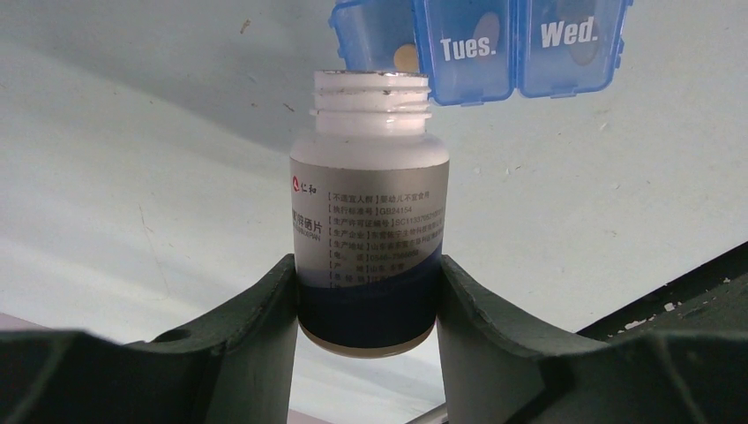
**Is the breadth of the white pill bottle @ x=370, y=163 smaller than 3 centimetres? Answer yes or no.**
no

